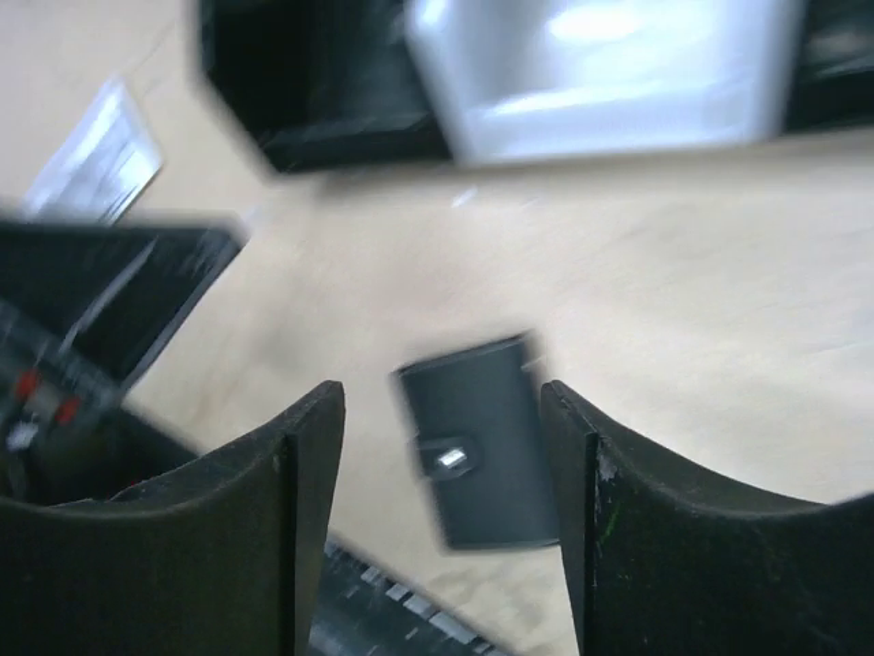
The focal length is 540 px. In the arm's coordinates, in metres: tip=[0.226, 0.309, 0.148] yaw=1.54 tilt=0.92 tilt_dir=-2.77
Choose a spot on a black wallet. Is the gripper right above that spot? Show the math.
Black wallet: pixel (471, 399)
Going straight down, the gripper lands at: (568, 348)
Error right in the picture ≈ -0.044 m
Error up in the picture ≈ -0.025 m
Picture right, in the arm's axes = (cos(yaw), sin(yaw)) = (cos(1.54), sin(1.54)) = (0.031, 1.000)
Picture up, in the arm's axes = (-sin(yaw), cos(yaw)) = (-1.000, 0.031)
Move = error right × picture right + error up × picture up = -0.044 × (0.031, 1.000) + (-0.025) × (-1.000, 0.031) = (0.024, -0.045) m
New position = tip + move = (0.226, 0.309) + (0.024, -0.045) = (0.250, 0.264) m
Length of the move = √(0.024² + (-0.045)²) = 0.051 m
Lined up (within 0.02 m)? 0.051 ≥ 0.02, so no
